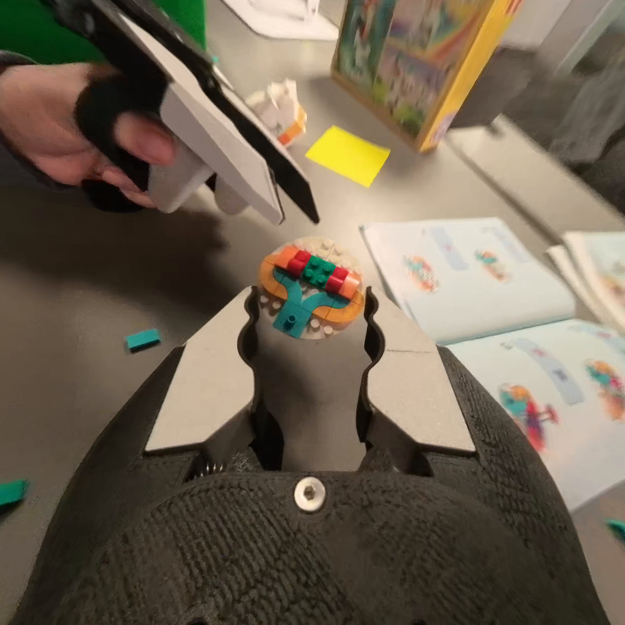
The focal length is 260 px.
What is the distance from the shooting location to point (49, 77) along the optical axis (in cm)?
12.8

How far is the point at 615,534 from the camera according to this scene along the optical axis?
0.523 ft

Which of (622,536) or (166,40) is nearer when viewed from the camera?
(166,40)

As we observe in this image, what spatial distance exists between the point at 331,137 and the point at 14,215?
29.6cm

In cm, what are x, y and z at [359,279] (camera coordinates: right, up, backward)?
(2.7, 1.9, -15.0)

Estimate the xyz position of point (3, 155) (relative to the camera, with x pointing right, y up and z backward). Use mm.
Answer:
(-186, 94, -158)

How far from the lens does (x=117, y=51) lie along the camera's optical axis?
0.101 meters

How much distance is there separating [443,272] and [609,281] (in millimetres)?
195

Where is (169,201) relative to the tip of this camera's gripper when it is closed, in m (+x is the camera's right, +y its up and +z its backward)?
(-0.073, 0.044, 0.018)

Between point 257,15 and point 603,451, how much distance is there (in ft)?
2.283

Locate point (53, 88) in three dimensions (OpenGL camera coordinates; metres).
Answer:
(-0.126, 0.110, -0.128)

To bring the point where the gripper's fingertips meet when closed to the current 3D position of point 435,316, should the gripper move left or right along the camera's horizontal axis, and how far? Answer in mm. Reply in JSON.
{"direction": "right", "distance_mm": 96}

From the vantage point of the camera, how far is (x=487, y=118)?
1.320 feet

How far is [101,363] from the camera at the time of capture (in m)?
0.148

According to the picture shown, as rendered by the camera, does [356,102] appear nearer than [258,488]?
No

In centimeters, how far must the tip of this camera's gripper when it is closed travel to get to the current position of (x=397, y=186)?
20.5

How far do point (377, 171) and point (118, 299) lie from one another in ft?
0.911

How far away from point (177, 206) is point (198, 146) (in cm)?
3.7

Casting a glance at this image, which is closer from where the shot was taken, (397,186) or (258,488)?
(258,488)

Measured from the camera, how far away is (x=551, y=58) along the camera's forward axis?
341.5 centimetres

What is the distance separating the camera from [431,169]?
1.048 ft

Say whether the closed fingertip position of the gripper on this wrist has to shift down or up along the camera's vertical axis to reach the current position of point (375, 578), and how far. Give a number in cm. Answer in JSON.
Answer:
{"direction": "down", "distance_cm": 5.5}

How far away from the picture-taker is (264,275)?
14.9 cm

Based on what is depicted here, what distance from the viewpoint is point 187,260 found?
0.626 ft

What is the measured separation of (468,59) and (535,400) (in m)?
0.319

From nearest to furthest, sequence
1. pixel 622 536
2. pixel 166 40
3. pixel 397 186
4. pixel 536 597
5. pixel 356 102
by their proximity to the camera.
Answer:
pixel 536 597 < pixel 166 40 < pixel 622 536 < pixel 397 186 < pixel 356 102

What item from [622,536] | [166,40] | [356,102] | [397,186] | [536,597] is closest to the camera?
[536,597]
